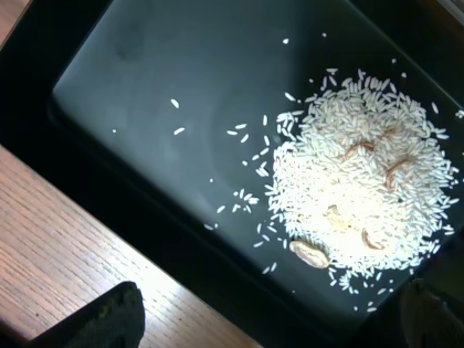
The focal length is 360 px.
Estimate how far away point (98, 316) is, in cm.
7.3
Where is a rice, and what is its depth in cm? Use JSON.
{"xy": [339, 198], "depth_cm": 21.7}
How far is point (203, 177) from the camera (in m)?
0.22
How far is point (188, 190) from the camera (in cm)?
22.6
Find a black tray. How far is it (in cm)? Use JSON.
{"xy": [185, 44], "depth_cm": 20.7}
